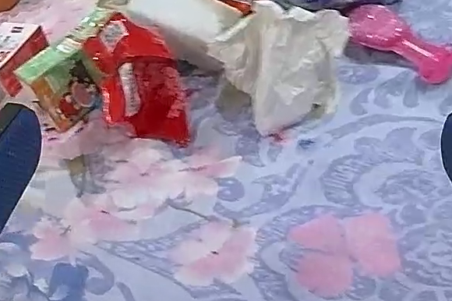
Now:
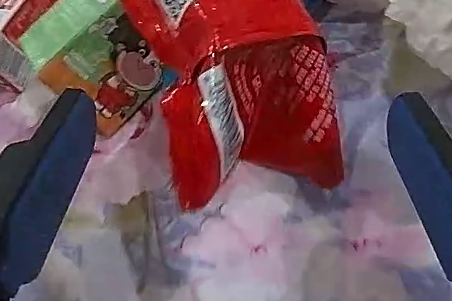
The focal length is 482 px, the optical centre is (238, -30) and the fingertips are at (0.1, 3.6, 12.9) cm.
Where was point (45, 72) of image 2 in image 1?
[34, 84]
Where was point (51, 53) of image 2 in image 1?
[37, 74]
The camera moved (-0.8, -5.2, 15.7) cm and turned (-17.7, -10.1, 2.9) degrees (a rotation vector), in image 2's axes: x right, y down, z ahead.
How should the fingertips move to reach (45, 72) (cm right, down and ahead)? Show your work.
Same point in image 1: (34, 84)
Lens distortion: too large to triangulate
Depth by eye ~ 17.4 cm
Right of the camera ~ -7.5 cm
Down from the camera ~ 4.0 cm
Offset = (right, down, depth) - fingertips = (-7.5, 4.0, 17.4) - (0.1, 3.6, 12.9) = (-7.6, 0.4, 4.5) cm
Between the fingers? no
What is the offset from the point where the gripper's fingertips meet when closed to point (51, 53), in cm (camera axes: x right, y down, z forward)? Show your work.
Same point in image 1: (37, 74)
Lens distortion: too large to triangulate
Depth by eye ~ 17.2 cm
Right of the camera ~ -7.2 cm
Down from the camera ~ 3.2 cm
Offset = (right, down, depth) - fingertips = (-7.2, 3.2, 17.2) - (0.1, 3.6, 12.9) = (-7.3, -0.4, 4.3) cm
Between the fingers? no
